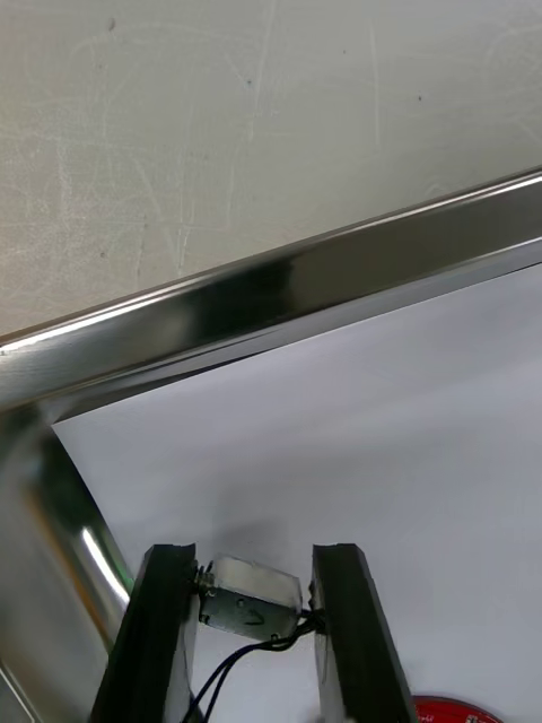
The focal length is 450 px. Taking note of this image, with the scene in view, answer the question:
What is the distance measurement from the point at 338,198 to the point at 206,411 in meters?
0.059

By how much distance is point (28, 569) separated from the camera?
0.340 feet

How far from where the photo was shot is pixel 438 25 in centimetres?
9.2

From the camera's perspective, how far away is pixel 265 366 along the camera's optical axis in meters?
0.108

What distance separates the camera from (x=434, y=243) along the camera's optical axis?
0.073m

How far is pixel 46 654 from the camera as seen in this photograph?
0.338ft

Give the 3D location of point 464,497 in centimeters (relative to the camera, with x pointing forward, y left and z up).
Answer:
(12.2, -5.7, -4.1)

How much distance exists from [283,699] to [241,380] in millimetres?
108

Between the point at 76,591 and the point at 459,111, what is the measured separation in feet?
0.483

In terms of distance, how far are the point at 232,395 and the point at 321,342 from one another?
1.00 inches

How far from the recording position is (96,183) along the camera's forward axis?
0.317 ft

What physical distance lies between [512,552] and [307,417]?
7.7 centimetres

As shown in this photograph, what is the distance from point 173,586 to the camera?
88mm

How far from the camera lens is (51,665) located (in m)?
0.103

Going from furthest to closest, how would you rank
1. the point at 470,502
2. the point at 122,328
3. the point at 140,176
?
the point at 470,502 > the point at 140,176 > the point at 122,328

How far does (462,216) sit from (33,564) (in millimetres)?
119

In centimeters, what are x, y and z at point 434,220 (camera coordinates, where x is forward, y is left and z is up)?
(7.2, -2.9, 2.1)

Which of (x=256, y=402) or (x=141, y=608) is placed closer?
(x=141, y=608)

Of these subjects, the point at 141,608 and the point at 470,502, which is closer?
the point at 141,608

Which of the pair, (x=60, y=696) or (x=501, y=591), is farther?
(x=501, y=591)

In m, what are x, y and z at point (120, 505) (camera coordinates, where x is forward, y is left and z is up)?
(0.115, 0.037, -0.040)

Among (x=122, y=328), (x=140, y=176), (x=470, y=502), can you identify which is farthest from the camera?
(x=470, y=502)

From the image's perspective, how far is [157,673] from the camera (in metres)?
0.070
